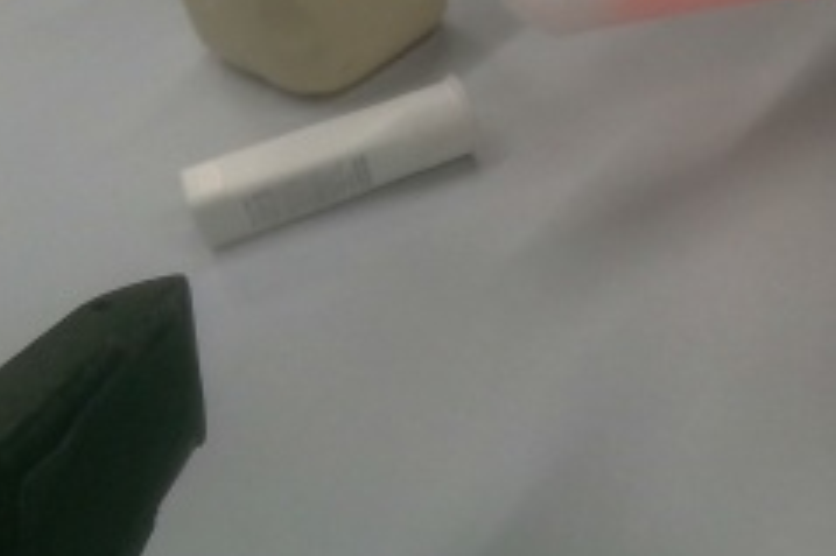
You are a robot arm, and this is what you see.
(1) the white tube near (295, 176), width
Solution: 0.9 inches
(2) depth from camera for the white tube near (295, 176)
Solution: 8.7 inches
(3) Need to know how long the white tube near (295, 176) is before moving on.
Solution: 3.4 inches
